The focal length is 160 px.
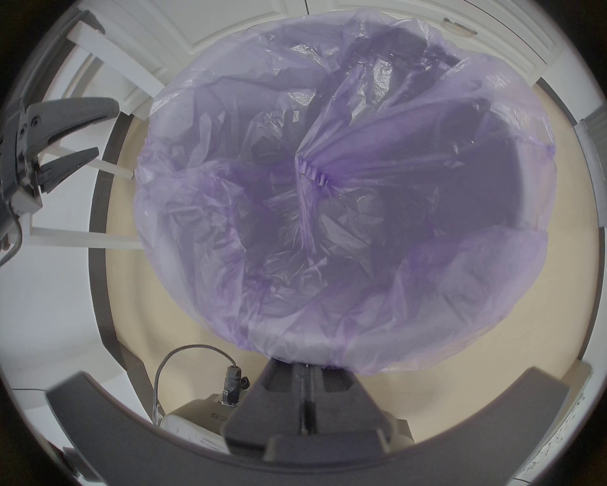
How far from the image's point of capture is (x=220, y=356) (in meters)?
0.323

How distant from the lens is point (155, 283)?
380 mm

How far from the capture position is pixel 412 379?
0.246 m

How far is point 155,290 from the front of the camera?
0.379 meters

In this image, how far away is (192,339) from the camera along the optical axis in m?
0.346

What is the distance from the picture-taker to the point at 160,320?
375mm

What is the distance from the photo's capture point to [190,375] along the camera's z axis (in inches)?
13.43

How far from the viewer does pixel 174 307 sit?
0.360 metres

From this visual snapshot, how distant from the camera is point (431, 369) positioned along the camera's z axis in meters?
0.239

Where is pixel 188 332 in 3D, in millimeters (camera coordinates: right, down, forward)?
(-309, 239, 349)
